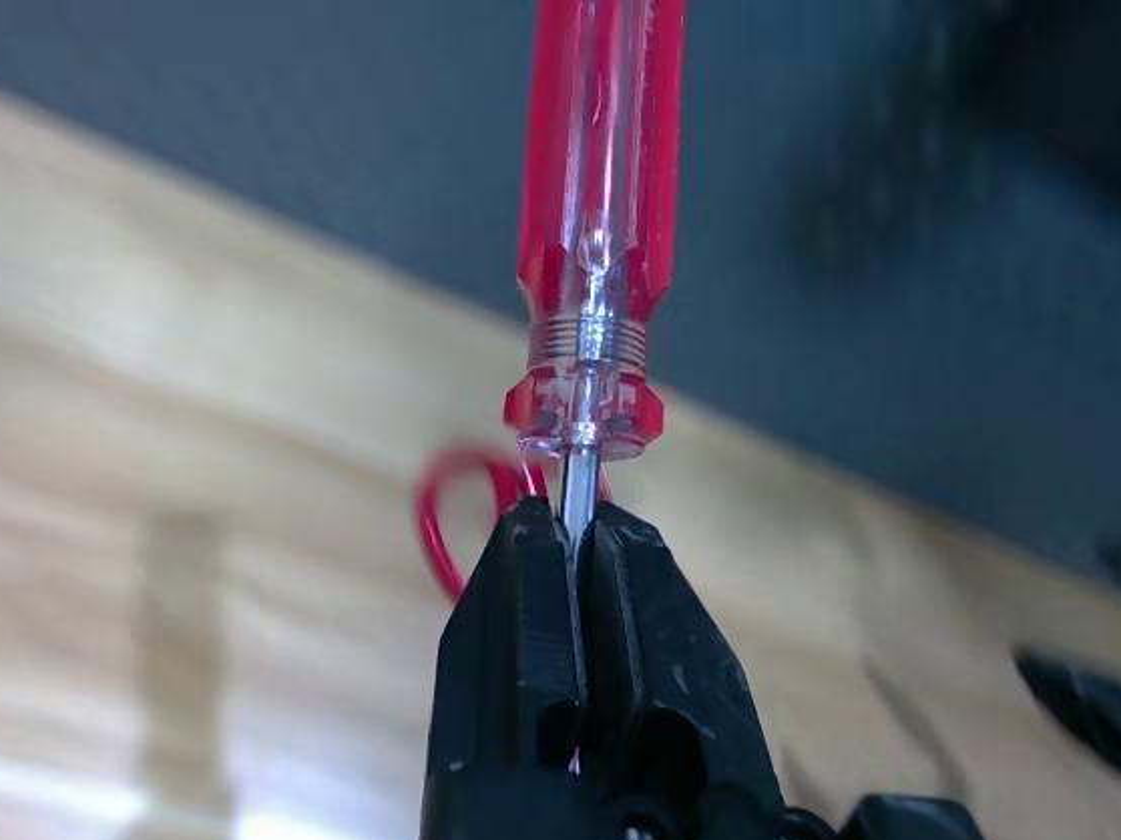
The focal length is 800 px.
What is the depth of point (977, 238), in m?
0.313
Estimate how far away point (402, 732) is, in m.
0.256
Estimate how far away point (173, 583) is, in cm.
25.4
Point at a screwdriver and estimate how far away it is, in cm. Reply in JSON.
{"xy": [593, 302], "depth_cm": 11.7}
